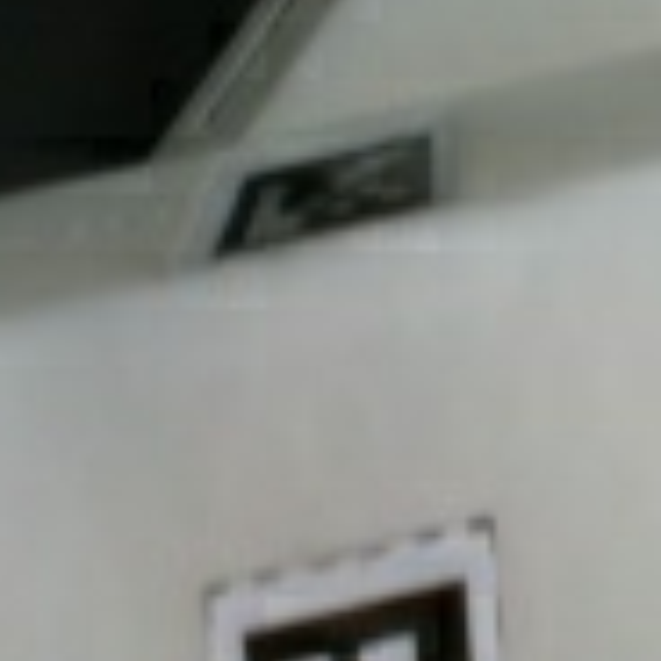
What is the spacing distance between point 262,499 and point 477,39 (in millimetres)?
45

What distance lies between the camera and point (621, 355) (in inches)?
3.83

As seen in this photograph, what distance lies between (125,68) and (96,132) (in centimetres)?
1.1

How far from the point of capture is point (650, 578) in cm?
10.1

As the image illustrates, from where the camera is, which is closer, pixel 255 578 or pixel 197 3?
pixel 255 578

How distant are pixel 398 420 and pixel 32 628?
34 millimetres

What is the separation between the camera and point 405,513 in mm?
102

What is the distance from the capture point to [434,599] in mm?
102

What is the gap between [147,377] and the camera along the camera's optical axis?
0.102 meters

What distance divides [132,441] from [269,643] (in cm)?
1.6

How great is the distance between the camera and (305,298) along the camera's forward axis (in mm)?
100

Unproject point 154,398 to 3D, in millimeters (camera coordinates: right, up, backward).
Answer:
(-15, -3, -102)

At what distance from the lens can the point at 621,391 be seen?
3.85 inches

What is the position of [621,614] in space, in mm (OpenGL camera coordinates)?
(26, -15, -101)

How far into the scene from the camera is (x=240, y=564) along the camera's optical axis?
0.339 feet

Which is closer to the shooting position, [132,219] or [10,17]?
[132,219]

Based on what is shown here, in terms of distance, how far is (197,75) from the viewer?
26.4 centimetres

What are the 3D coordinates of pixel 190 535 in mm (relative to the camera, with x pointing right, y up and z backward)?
(-12, -10, -103)

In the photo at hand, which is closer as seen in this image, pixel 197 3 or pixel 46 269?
pixel 46 269

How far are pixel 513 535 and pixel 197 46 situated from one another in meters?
0.175
